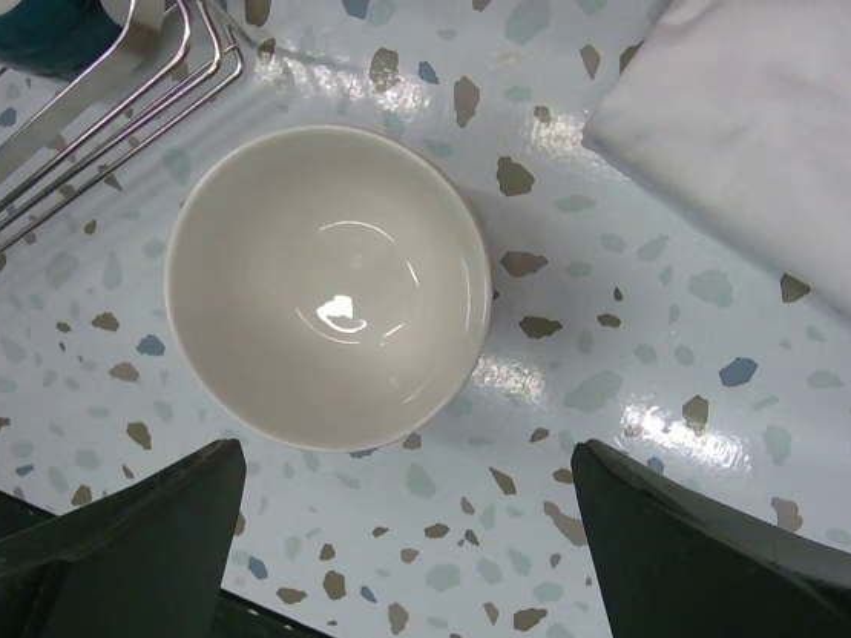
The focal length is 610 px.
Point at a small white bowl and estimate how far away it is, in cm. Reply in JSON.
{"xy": [328, 287], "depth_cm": 27.2}
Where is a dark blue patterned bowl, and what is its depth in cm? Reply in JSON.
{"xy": [39, 37], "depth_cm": 24.4}
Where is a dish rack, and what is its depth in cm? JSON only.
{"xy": [11, 198], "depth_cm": 32.5}
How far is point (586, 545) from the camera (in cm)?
30.5
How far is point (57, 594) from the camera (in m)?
0.072
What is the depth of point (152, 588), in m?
0.097
